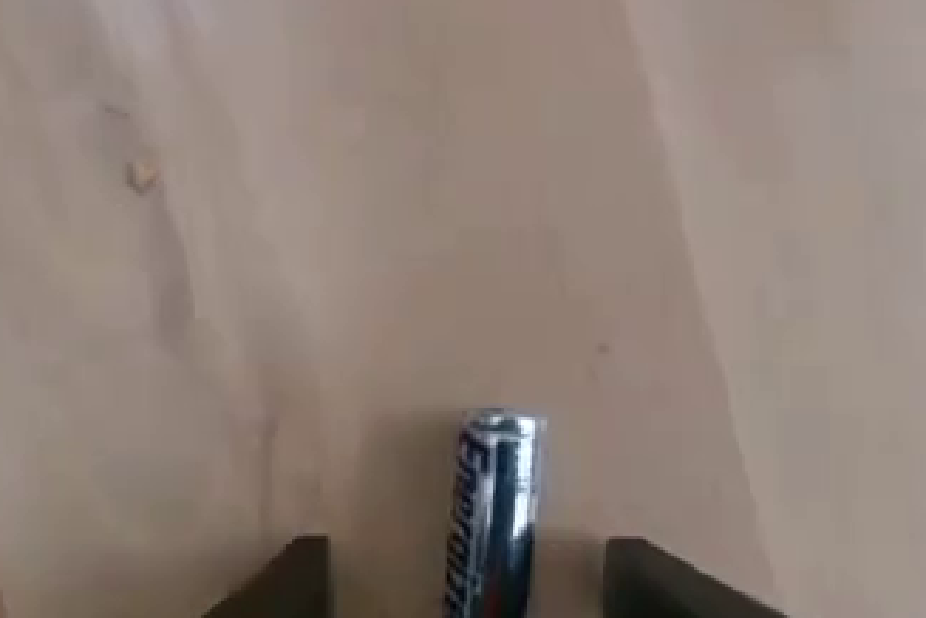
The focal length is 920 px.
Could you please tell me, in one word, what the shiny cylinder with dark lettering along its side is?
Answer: Battery
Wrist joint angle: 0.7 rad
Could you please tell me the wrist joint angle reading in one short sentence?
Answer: The wrist joint angle is 0.7 rad.
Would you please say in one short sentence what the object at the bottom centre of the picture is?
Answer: It is an Energizer battery.
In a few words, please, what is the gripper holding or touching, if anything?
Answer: Nothing that can be seen
